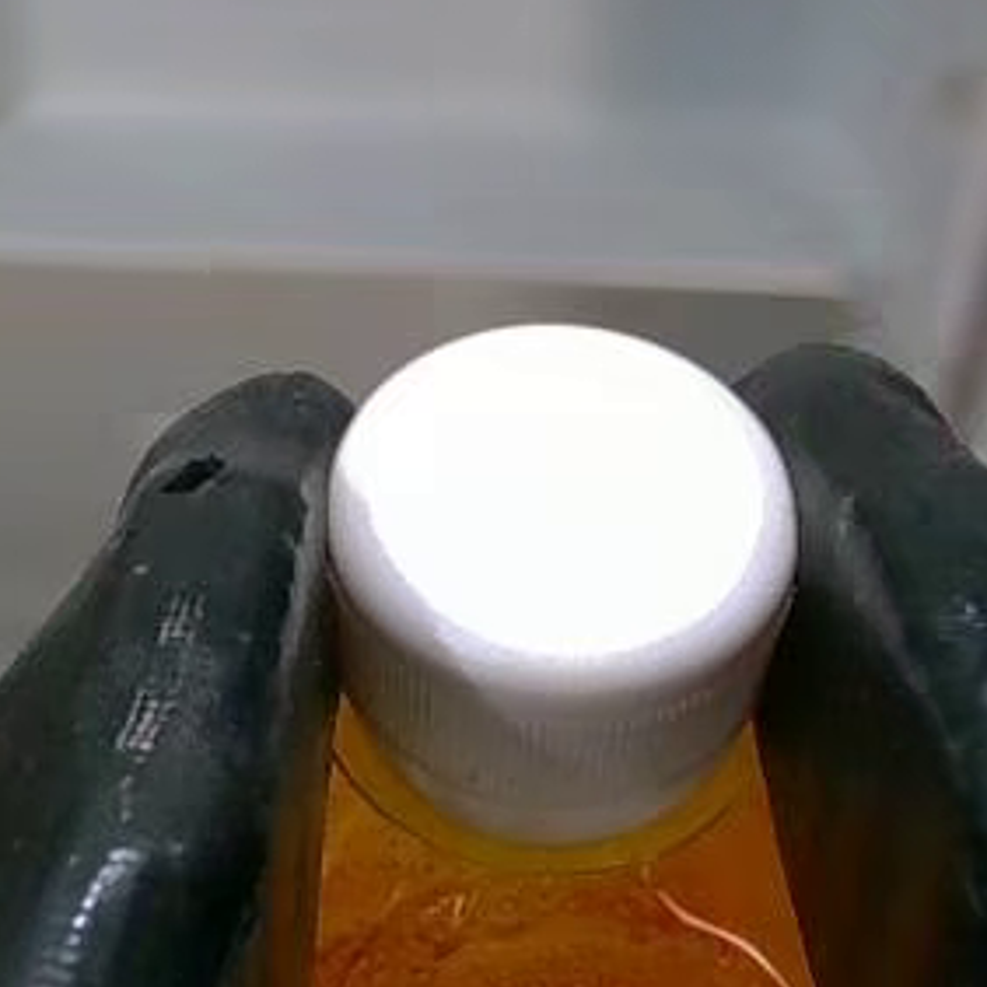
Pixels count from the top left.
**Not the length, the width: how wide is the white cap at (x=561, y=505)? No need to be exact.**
24 millimeters

